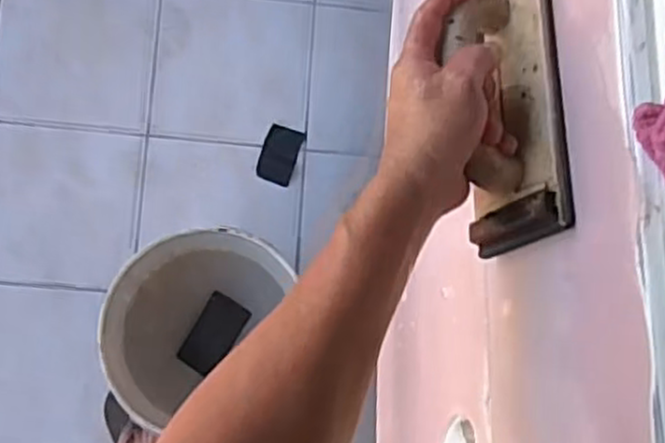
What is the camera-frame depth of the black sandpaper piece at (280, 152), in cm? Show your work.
Opposite edges: (289, 127), (269, 183)
Physical size across the view ≈ 11.5 cm
Size in pixels = sqrt((289 - 269)^2 + (183 - 127)^2) = 59 px
Focal length ≈ 730 px
Distance = focal length * physical size / size in pixels = 730 * 11.5 / 59 = 142.3 cm
